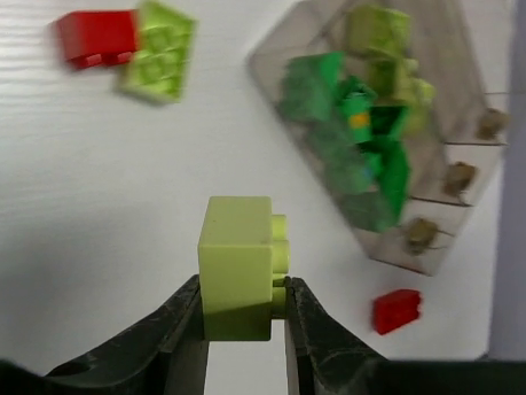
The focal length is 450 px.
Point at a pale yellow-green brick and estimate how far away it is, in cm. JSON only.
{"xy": [236, 257], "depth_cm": 12.1}
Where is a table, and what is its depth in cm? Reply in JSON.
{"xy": [44, 209], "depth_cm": 24.1}
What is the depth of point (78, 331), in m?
0.266
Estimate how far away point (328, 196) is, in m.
0.385
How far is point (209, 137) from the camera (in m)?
0.298
